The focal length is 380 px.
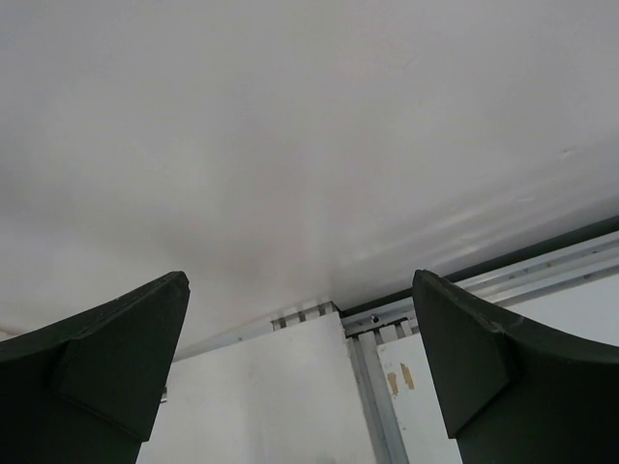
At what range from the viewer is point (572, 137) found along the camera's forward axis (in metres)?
0.336

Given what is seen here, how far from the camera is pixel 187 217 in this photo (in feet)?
1.020

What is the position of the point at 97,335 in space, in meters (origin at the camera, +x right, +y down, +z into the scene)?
(-0.051, 0.023, 0.089)

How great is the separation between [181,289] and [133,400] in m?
0.048

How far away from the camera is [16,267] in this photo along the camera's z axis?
32.3 centimetres

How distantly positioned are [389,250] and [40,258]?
345mm

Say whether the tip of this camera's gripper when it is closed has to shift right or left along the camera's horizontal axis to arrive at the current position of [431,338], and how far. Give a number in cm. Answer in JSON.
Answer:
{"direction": "right", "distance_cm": 4.6}

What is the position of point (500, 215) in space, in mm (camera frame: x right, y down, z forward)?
(215, -26, 430)

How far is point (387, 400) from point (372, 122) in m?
0.330

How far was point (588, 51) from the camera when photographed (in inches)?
10.02

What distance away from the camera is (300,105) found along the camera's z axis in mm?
240

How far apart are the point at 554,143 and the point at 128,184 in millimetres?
360

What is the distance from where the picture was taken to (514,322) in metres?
0.090

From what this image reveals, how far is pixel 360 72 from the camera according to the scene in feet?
0.751

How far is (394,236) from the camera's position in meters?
0.415

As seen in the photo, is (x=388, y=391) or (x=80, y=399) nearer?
(x=80, y=399)

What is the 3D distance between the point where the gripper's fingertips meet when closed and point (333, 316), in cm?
37.6

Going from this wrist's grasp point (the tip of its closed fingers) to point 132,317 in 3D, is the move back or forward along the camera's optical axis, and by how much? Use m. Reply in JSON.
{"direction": "back", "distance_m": 0.044}

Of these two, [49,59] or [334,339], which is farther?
[334,339]

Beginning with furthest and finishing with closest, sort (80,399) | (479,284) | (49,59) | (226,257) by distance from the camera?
(479,284), (226,257), (49,59), (80,399)

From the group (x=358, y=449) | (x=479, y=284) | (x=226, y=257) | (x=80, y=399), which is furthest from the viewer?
(x=479, y=284)

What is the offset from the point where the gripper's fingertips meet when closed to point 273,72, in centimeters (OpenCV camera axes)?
(-1.7, -11.2, 6.9)

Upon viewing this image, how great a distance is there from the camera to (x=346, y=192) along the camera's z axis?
0.328 meters

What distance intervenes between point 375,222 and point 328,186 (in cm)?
8.9

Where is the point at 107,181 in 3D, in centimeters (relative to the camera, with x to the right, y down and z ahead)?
(-14.4, -4.0, 26.5)

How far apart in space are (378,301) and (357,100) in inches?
14.04

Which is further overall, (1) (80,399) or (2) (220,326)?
(2) (220,326)
